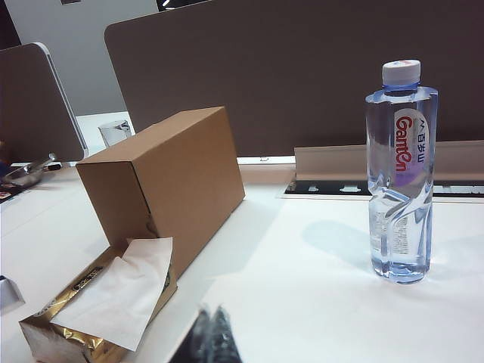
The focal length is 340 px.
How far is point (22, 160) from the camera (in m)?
1.047
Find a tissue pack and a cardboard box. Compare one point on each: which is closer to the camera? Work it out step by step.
Tissue pack: pixel (99, 310), depth ~ 34.7 cm
Cardboard box: pixel (162, 178), depth ~ 42.2 cm
Depths: 34.7 < 42.2
Closer to the camera: tissue pack
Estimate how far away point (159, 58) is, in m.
0.724
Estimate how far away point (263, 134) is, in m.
0.725
